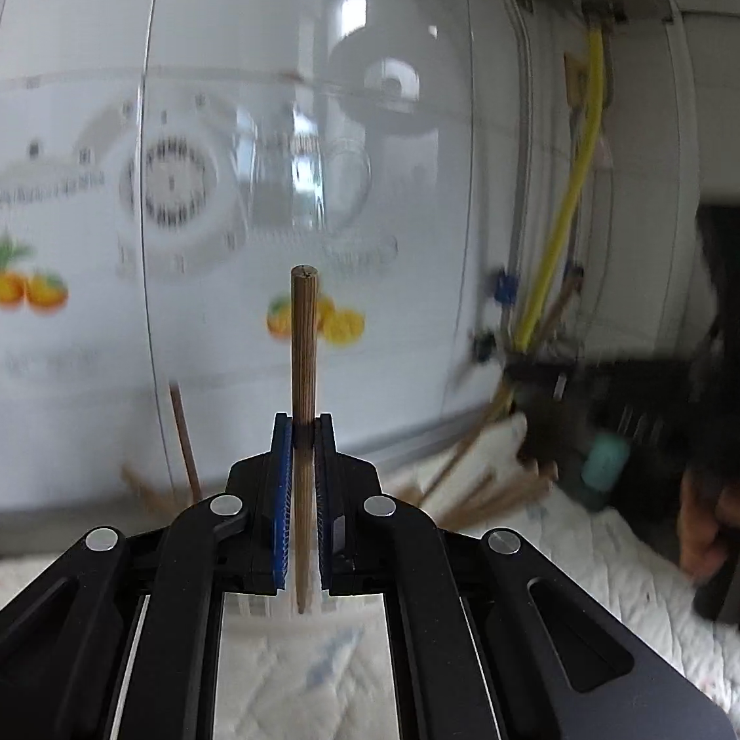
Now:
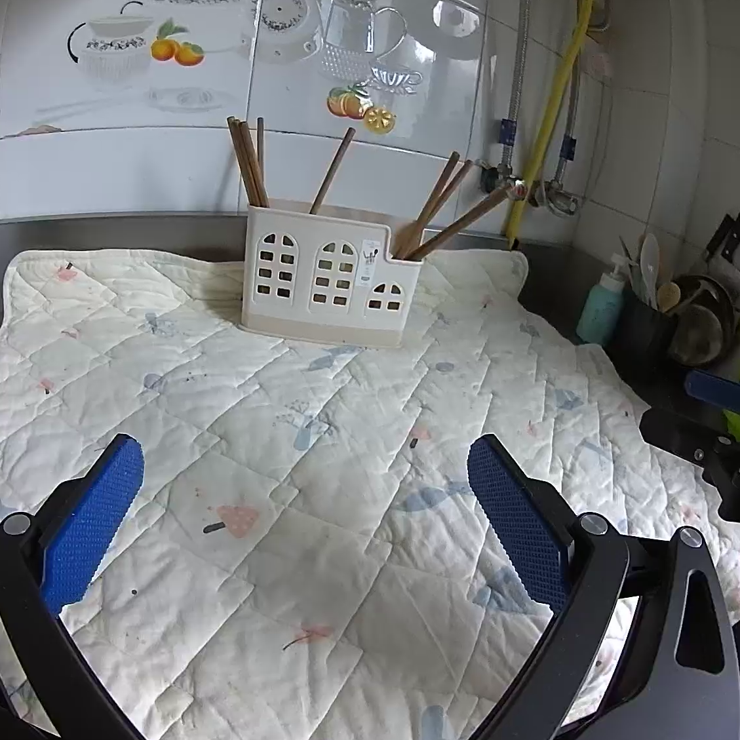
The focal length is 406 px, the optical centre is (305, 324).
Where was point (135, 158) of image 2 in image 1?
[20, 448]
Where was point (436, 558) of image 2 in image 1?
out of view
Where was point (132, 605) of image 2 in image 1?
out of view
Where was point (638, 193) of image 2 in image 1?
[646, 307]
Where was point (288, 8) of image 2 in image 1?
[185, 179]
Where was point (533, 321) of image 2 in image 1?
[541, 495]
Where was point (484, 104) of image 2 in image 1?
[475, 250]
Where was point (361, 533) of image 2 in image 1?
out of view
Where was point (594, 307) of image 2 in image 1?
[602, 456]
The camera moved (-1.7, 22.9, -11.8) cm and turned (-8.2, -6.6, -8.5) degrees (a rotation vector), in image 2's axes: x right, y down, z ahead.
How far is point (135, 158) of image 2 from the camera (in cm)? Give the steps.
Match in image 1: (20, 448)
Lens distortion: too large to triangulate
Depth ≈ 42.9 cm
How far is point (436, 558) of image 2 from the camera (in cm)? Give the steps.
Match in image 1: out of view, so can't triangulate
Depth ≈ 22.1 cm
